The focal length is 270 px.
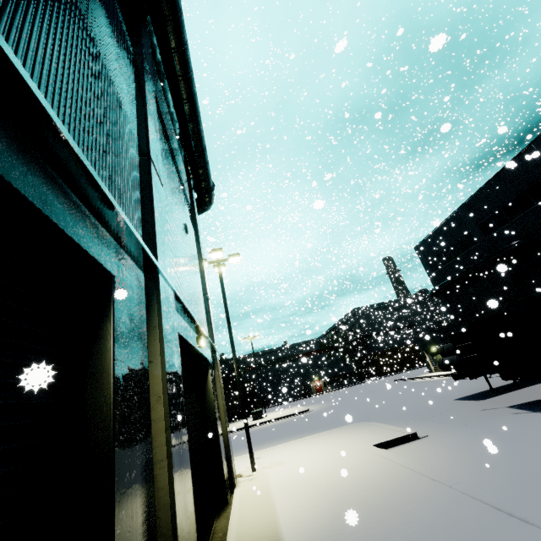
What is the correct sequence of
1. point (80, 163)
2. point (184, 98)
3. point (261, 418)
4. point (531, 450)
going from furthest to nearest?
1. point (261, 418)
2. point (184, 98)
3. point (531, 450)
4. point (80, 163)

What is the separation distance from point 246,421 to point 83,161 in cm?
1124

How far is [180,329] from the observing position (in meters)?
6.16

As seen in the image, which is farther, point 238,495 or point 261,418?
point 261,418

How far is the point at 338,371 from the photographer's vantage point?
192ft

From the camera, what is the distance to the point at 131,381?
304 cm

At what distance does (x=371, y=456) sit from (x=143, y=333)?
31.0 feet

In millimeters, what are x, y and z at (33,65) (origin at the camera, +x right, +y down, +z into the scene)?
(-1972, -1705, 2250)

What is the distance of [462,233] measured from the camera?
2764 cm

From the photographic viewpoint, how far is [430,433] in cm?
1114

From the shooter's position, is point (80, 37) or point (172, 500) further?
point (80, 37)

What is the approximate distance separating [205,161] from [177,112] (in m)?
2.64

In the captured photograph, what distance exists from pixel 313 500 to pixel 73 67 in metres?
9.77

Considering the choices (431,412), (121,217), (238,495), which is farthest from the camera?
(431,412)

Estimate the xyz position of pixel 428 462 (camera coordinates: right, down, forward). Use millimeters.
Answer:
(4843, 5876, 8266)

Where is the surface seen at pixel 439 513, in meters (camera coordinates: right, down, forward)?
(3.19, 4.59, 5.11)

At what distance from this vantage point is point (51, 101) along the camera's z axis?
2.44 m

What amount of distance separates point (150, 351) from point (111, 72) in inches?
178

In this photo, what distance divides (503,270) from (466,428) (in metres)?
8.43

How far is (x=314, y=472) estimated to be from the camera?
909cm

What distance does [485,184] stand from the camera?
2433cm

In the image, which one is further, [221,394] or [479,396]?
[479,396]

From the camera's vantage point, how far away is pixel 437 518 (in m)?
4.96
